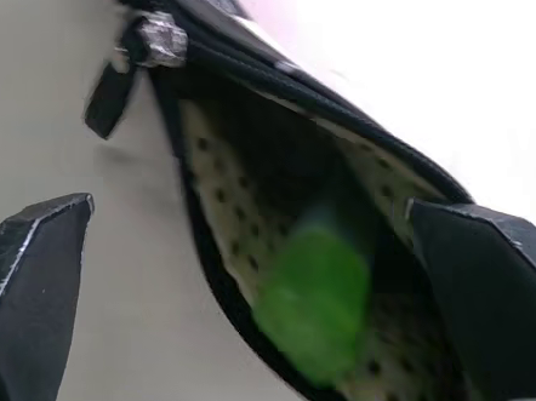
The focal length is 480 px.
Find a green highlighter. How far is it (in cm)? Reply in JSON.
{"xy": [309, 305], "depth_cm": 11.6}
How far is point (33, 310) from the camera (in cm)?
6.9
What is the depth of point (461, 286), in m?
0.081
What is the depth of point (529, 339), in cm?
6.5
